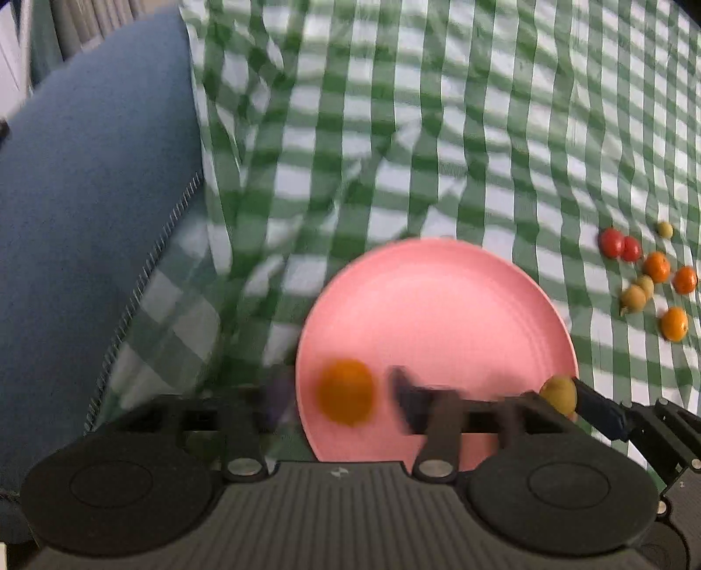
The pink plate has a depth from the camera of 23.3 cm.
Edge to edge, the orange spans 4.1 cm.
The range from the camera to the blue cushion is 14.2 cm.
